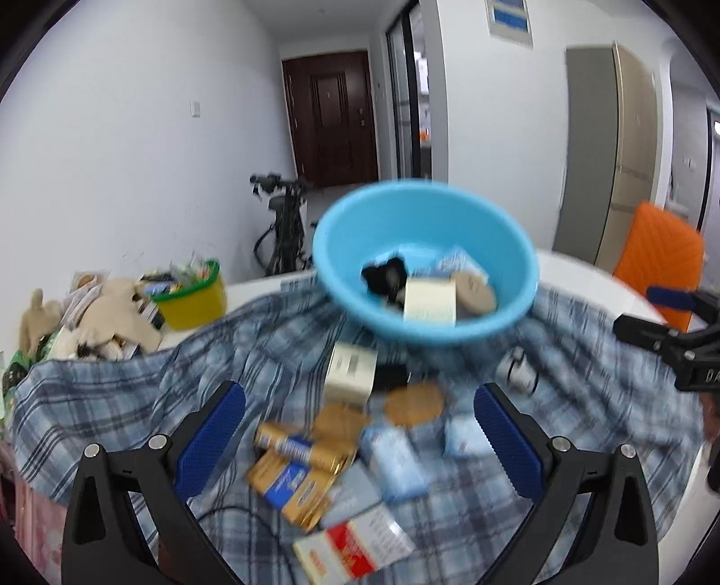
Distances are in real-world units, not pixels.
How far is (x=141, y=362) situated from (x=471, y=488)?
0.47 m

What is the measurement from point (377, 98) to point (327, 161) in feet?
3.96

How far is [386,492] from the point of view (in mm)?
202

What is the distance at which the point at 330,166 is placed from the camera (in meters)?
3.75

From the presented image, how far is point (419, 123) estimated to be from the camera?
2.06m

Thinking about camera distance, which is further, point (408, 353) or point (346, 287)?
point (408, 353)

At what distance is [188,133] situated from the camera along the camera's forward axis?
0.85m

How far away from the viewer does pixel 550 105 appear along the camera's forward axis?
1.09 m

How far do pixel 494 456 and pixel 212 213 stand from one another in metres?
1.39

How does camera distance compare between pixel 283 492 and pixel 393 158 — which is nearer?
pixel 283 492

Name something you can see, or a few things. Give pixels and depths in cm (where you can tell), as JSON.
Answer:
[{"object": "small box", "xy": [351, 371], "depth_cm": 29.4}, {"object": "tub", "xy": [191, 299], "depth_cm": 41.1}, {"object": "flat box", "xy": [356, 545]}]

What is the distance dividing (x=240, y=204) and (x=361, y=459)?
5.475 feet

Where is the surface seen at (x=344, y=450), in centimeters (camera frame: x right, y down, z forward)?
(-1.4, 13.1, 22.3)

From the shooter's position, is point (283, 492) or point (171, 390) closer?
point (283, 492)

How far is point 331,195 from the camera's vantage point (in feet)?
12.15

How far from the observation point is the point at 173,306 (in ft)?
1.33

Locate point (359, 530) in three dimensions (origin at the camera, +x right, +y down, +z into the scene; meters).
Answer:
(-0.001, 0.192, 0.176)

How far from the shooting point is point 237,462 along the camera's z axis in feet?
0.71
